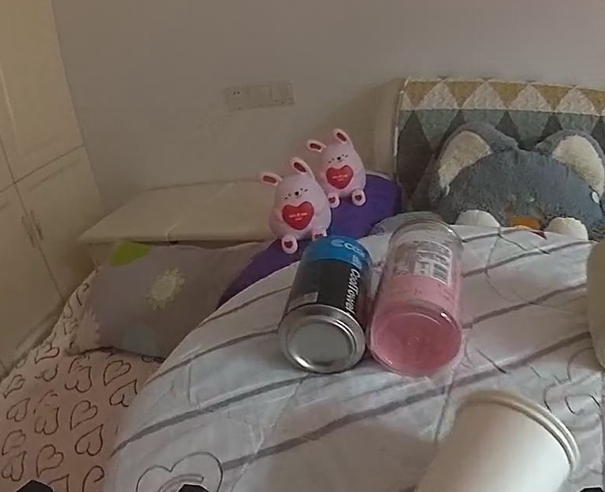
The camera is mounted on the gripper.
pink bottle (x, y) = (417, 300)
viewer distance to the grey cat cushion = 36 inches
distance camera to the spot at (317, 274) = 15 inches
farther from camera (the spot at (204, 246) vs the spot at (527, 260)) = The spot at (204, 246)
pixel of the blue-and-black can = (325, 307)
